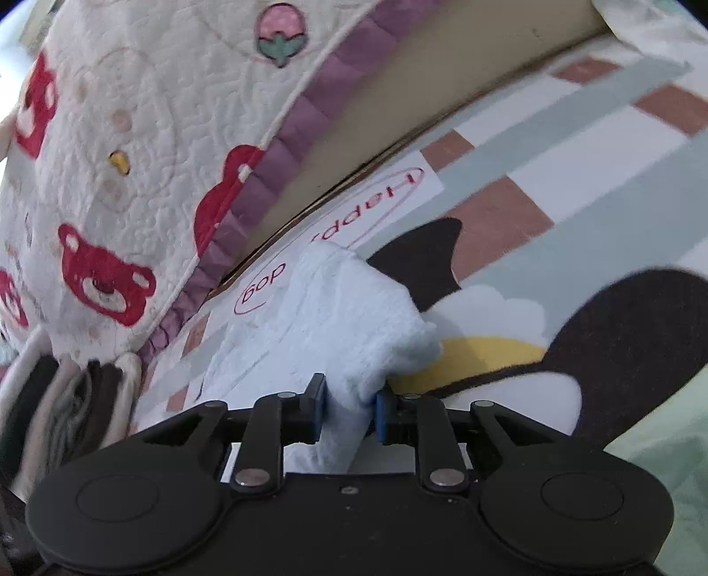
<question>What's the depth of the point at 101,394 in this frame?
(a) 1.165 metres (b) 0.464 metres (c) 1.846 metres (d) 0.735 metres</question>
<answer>(b)</answer>
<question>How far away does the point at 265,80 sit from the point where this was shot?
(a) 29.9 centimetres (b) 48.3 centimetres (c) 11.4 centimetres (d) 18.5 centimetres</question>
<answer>(a)</answer>
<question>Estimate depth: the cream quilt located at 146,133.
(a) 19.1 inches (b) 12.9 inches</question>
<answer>(b)</answer>
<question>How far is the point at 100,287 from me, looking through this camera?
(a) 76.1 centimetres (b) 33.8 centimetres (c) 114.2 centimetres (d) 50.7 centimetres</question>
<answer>(d)</answer>
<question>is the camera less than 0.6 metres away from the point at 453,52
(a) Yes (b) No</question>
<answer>(a)</answer>
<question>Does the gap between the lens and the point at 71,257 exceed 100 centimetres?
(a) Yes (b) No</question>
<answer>(b)</answer>
